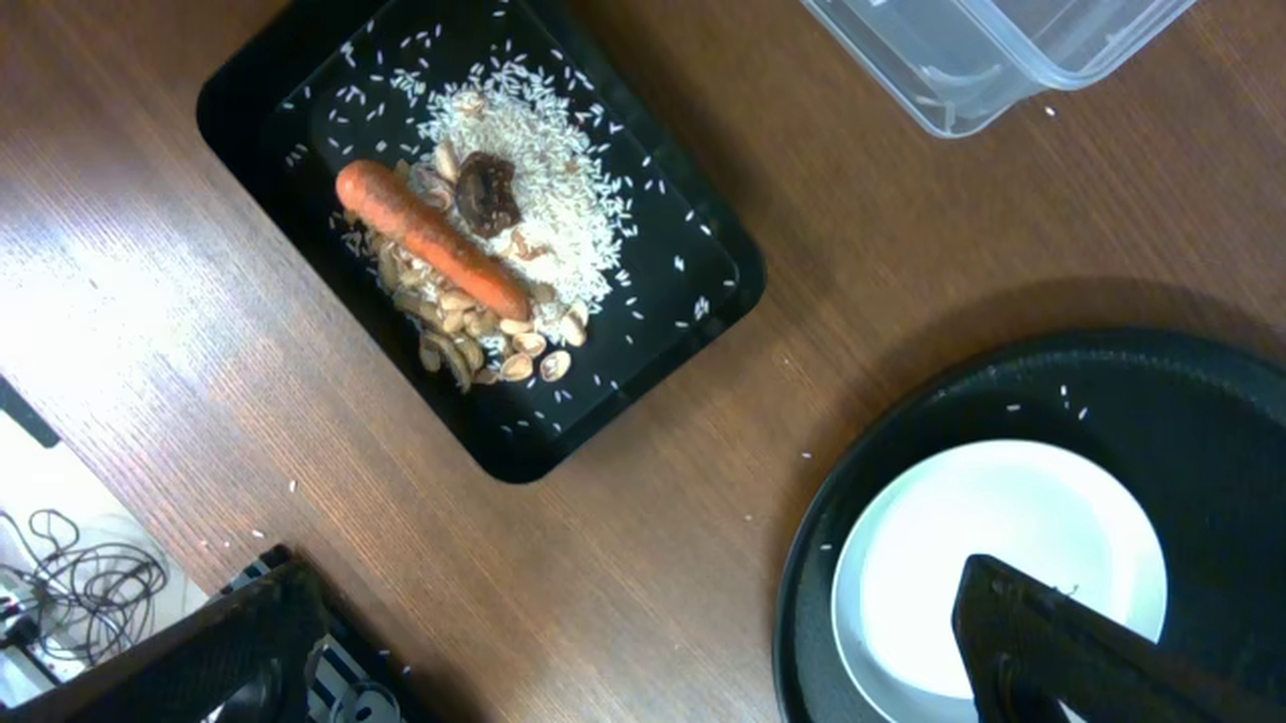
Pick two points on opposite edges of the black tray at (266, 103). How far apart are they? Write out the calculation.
Real size ≈ 19.5 cm
Edge pixels: (347, 304), (617, 76)
Size in the image = √((617 − 347)² + (304 − 76)²) = 353 px
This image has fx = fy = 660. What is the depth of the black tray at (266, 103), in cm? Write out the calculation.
Depth = focal length × real size ÷ size in the image = 660 × 19.5 ÷ 353 = 36.5 cm
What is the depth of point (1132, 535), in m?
0.364
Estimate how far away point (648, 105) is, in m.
0.366
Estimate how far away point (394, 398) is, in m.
0.387
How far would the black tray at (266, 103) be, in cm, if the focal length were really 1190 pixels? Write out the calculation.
Depth = focal length × real size ÷ size in the image = 1190 × 19.5 ÷ 353 = 65.7 cm
